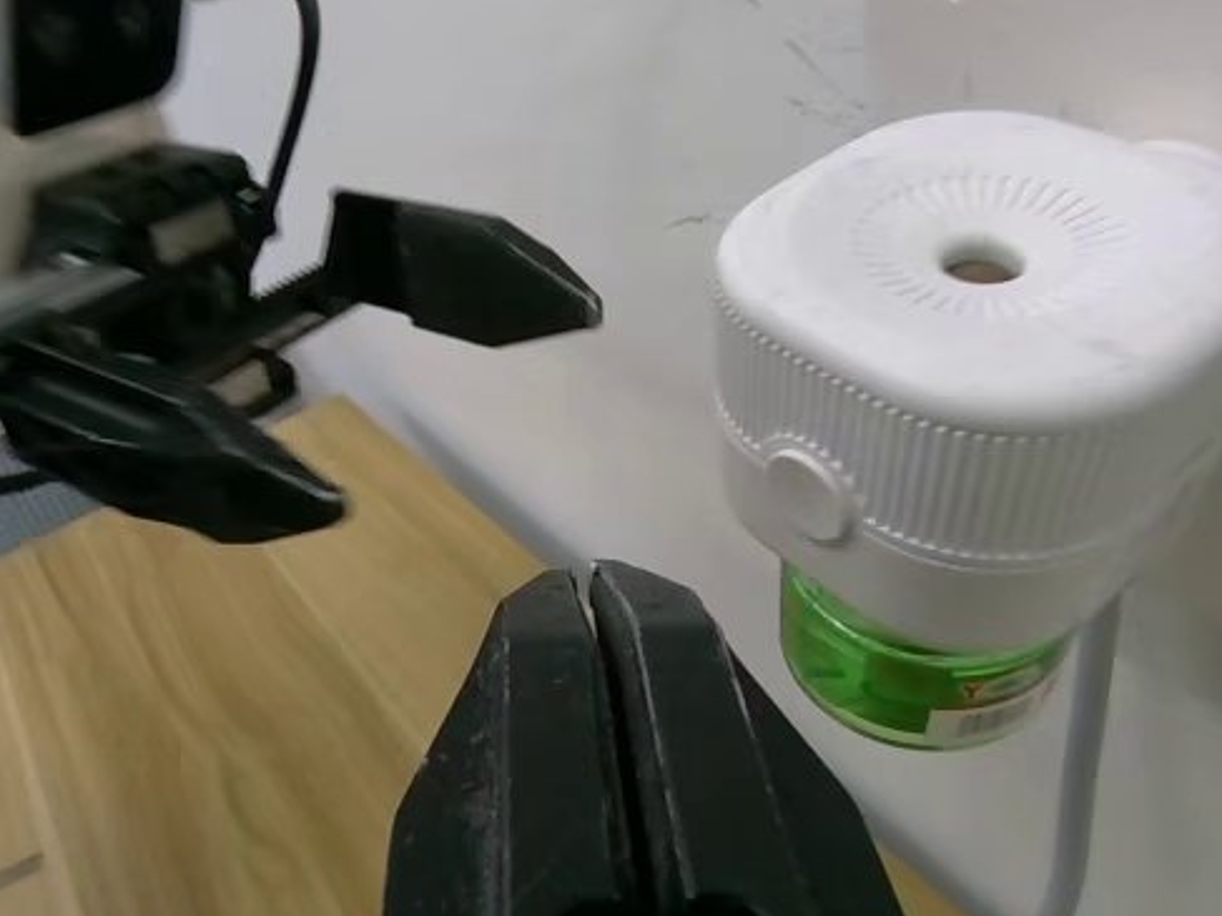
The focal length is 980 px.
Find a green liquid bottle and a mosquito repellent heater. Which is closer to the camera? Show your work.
Green liquid bottle: at (912, 696), depth ≈ 14.4 cm
Mosquito repellent heater: at (994, 319), depth ≈ 10.9 cm
Depths: 10.9 < 14.4
Closer: mosquito repellent heater
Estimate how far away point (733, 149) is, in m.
0.247
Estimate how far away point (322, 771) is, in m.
0.397
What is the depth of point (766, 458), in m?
0.127
